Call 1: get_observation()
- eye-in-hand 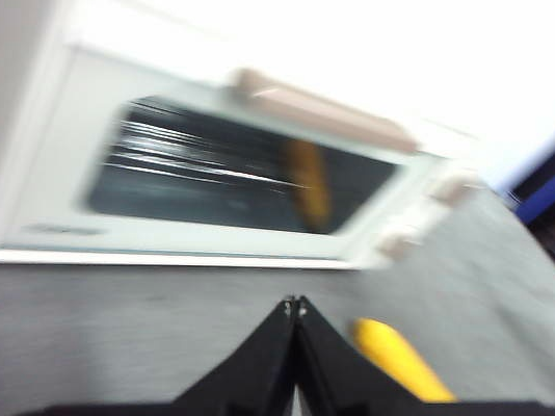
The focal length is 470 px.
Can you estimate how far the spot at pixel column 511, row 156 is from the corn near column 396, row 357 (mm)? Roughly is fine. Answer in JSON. {"value_mm": 1262}
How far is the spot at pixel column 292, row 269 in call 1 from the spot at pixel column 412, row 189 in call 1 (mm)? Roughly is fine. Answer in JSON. {"value_mm": 139}
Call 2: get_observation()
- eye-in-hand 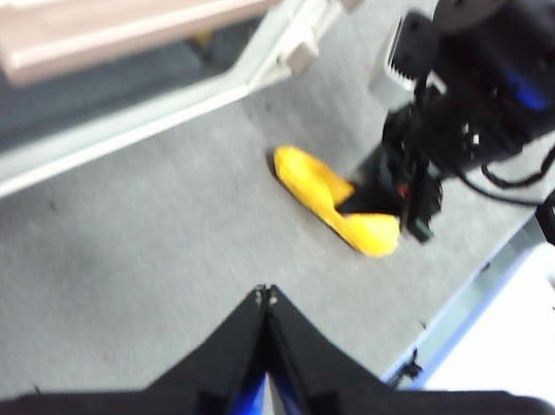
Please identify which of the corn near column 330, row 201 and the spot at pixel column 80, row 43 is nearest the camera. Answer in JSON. {"value": "spot at pixel column 80, row 43"}
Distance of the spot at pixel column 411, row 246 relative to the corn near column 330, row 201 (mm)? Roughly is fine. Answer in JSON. {"value_mm": 115}
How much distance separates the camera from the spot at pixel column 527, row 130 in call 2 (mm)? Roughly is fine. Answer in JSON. {"value_mm": 276}
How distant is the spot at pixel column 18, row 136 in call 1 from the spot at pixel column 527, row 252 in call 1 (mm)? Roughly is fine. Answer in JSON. {"value_mm": 862}
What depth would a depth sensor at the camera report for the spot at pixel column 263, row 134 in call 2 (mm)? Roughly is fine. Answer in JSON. {"value_mm": 435}
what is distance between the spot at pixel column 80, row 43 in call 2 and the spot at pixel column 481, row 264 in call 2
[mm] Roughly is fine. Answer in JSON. {"value_mm": 454}
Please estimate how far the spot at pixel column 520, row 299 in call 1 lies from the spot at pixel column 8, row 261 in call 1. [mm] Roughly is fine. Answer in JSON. {"value_mm": 675}
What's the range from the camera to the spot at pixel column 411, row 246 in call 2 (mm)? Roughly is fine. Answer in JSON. {"value_mm": 465}
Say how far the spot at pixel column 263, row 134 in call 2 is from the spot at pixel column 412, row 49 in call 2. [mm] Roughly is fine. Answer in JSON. {"value_mm": 181}
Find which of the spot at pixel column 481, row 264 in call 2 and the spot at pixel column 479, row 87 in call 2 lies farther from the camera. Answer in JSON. {"value": "spot at pixel column 481, row 264 in call 2"}
